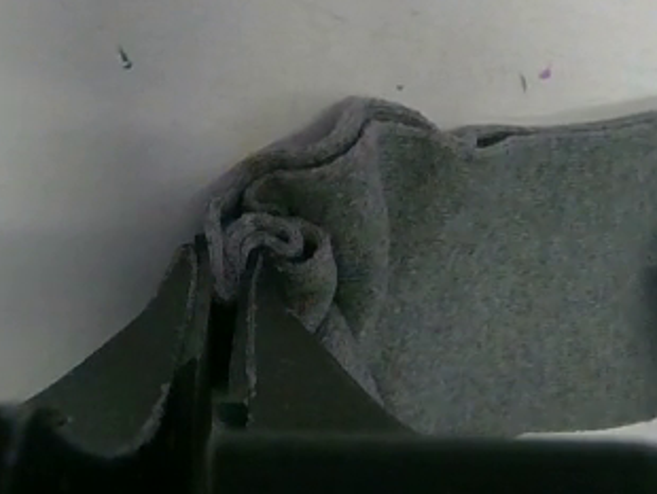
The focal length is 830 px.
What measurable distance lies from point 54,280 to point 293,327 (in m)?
0.059

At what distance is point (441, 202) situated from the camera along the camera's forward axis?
0.180 metres

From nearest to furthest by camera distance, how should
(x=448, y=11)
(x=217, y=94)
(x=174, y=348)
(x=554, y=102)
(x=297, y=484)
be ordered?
1. (x=297, y=484)
2. (x=174, y=348)
3. (x=217, y=94)
4. (x=448, y=11)
5. (x=554, y=102)

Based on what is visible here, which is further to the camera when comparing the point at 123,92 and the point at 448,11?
the point at 448,11

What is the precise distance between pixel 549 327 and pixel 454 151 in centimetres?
6.1

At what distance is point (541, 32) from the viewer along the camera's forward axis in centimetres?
18.3

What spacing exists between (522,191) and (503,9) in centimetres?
4.2

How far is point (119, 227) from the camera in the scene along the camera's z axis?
14.8 centimetres

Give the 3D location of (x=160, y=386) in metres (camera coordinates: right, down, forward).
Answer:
(-0.017, 0.014, 0.086)

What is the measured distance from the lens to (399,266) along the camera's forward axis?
18.1 cm

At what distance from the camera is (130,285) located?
154mm

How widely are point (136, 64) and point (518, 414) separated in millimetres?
136

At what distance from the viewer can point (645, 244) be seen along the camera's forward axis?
0.721ft

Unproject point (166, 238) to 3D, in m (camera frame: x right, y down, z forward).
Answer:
(-0.030, -0.002, 0.154)

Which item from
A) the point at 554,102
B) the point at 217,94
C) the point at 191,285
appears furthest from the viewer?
the point at 554,102

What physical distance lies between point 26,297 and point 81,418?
0.075 m

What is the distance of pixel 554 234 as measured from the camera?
0.203 meters

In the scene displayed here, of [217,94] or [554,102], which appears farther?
[554,102]

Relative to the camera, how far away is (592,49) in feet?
0.636

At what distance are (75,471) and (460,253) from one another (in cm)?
15.3

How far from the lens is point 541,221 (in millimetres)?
199

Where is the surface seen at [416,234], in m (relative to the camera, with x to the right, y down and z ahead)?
(0.019, -0.003, 0.180)
